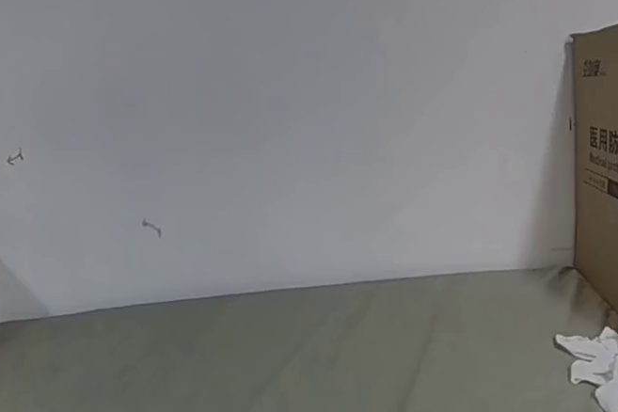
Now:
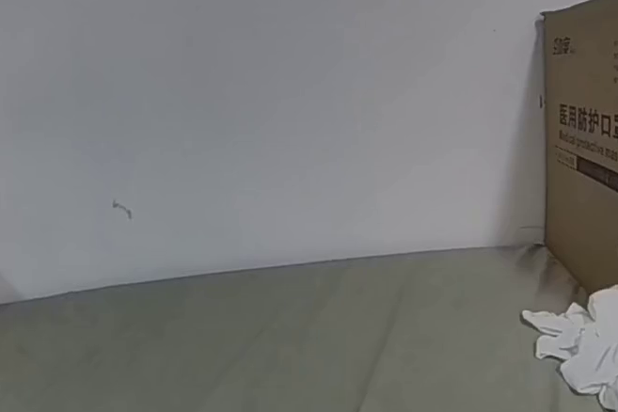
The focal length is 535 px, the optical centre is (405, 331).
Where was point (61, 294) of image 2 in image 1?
[90, 312]
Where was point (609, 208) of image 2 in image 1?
out of view
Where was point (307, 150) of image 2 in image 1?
[338, 172]
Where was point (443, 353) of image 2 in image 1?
[478, 377]
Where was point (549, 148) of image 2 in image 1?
[579, 170]
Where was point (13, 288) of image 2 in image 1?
[41, 304]
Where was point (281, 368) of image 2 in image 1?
[316, 391]
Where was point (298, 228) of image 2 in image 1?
[329, 249]
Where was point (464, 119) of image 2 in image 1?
[494, 142]
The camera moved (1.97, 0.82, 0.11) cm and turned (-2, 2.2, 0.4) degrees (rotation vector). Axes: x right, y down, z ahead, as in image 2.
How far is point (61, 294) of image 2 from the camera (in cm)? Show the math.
Same point in image 1: (90, 312)
Lens distortion: too large to triangulate
Estimated depth ≈ 109.8 cm
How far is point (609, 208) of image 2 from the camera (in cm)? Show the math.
Same point in image 1: out of view, so can't triangulate
Estimated depth ≈ 78.9 cm
